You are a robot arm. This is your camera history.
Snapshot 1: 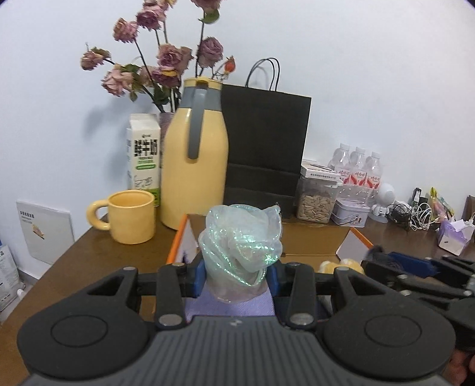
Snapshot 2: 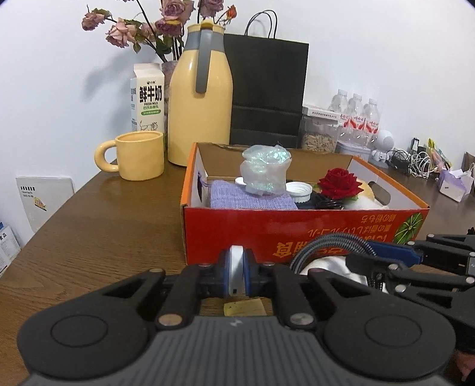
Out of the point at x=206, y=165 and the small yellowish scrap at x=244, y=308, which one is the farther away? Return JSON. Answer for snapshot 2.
{"answer": "point at x=206, y=165"}

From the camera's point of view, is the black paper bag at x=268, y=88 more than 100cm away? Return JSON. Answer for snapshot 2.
{"answer": false}

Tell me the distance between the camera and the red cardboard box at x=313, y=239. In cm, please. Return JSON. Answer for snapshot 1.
{"answer_cm": 42}

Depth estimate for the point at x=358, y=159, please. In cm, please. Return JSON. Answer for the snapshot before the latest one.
{"answer_cm": 65}

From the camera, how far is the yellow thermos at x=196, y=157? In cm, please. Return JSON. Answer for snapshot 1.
{"answer_cm": 40}

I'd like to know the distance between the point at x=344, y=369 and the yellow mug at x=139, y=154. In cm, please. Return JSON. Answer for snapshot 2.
{"answer_cm": 41}

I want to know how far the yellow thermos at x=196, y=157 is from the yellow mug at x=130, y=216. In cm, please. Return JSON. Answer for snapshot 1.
{"answer_cm": 16}

